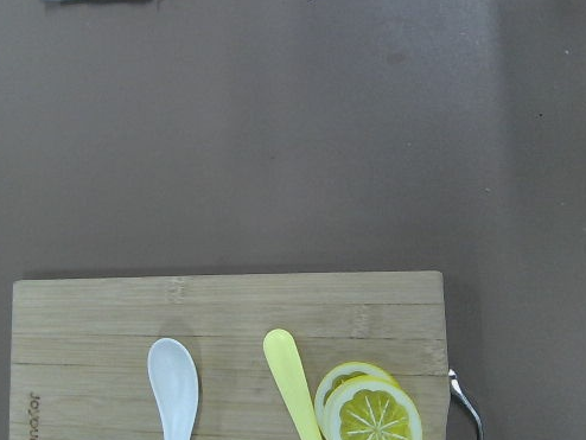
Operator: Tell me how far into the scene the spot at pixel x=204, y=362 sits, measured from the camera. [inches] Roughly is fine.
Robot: 15
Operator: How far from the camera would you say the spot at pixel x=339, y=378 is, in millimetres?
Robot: 358
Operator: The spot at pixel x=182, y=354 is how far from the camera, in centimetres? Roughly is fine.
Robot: 38
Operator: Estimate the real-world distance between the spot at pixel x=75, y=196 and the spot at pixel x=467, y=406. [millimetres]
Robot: 332
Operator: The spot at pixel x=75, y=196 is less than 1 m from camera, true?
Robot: Yes.
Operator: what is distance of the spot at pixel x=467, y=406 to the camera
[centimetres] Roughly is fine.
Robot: 35
